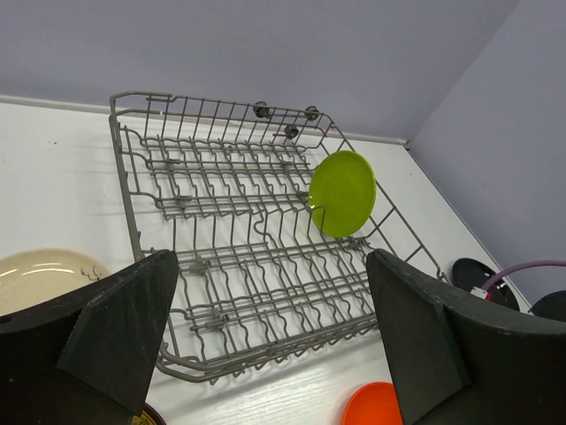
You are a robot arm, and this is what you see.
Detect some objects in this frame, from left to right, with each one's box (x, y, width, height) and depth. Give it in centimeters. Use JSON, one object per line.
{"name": "beige plate", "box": [0, 249, 110, 67], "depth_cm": 38.4}
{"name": "gray metal dish rack", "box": [110, 92, 333, 292], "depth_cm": 60.3}
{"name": "green plate", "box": [309, 151, 68, 86], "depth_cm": 59.1}
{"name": "orange bowl", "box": [342, 382, 60, 43], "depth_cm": 44.4}

